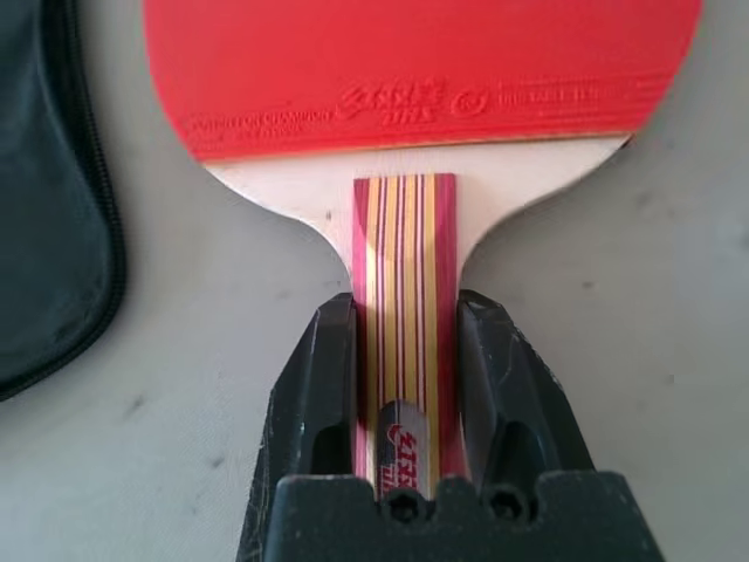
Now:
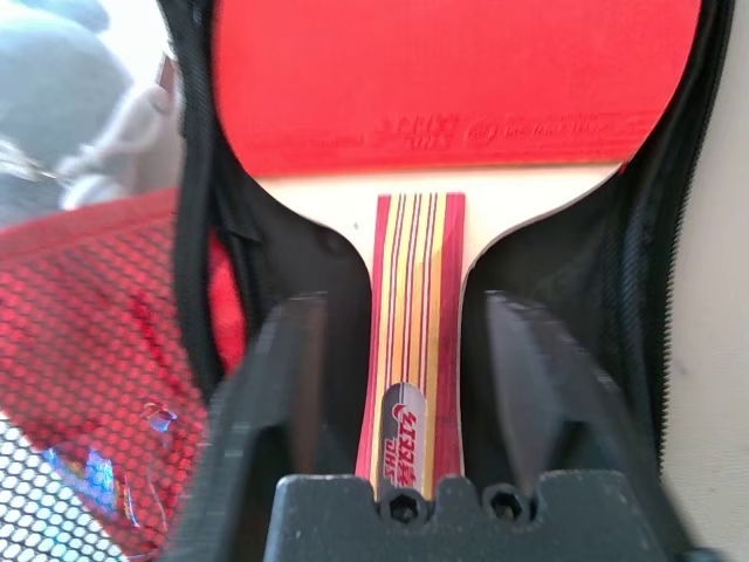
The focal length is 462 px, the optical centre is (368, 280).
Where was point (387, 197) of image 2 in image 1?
moved
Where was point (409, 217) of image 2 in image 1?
moved
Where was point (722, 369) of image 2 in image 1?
[153, 131]
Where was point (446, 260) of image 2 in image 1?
moved
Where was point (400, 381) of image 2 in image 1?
moved
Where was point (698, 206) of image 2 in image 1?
[112, 26]
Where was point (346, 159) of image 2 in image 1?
moved
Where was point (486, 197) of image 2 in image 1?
moved
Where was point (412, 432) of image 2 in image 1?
moved
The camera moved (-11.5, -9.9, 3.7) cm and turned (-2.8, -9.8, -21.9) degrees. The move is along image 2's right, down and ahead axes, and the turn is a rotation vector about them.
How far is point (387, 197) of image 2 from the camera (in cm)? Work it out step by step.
Match in image 1: it moved, so can't triangulate
Estimated depth: about 10.9 cm
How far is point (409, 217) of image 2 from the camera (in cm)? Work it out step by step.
Match in image 1: it moved, so can't triangulate
Estimated depth: about 10.6 cm
